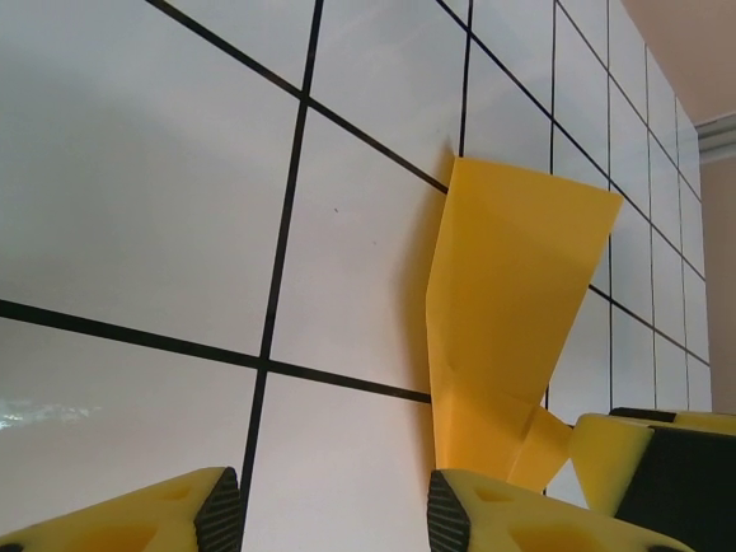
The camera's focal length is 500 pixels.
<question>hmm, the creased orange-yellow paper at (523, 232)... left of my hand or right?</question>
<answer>right</answer>
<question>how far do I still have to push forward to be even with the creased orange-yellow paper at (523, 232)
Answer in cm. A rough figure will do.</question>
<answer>16cm</answer>
